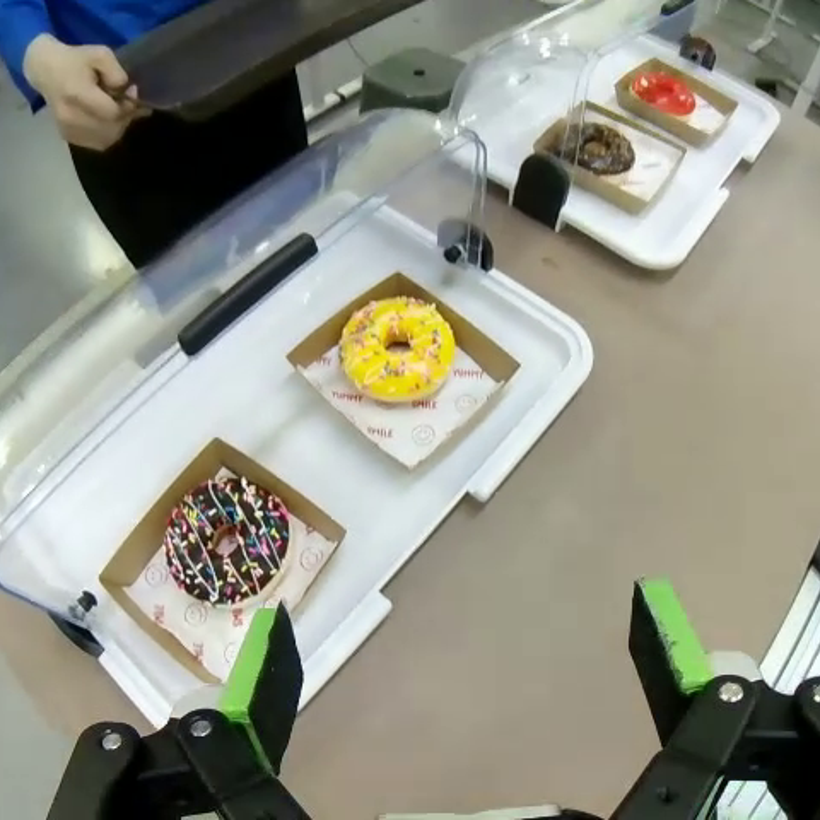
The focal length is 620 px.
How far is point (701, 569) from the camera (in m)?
0.45
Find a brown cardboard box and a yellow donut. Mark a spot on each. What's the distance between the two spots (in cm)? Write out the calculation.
Brown cardboard box: at (390, 426), depth ~ 48.6 cm
Yellow donut: at (397, 345), depth ~ 51.2 cm
Offset in the image plane ~ 6.7 cm
Depth offset = 51.2 - 48.6 = 2.6 cm
Straight-line distance = sqrt(offset in the image plane**2 + depth offset**2) = sqrt(6.7**2 + 2.6**2) = 7.2 cm
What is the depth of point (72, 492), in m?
0.45
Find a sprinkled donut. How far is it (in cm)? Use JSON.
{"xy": [226, 538], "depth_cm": 40.2}
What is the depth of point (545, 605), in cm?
43.7
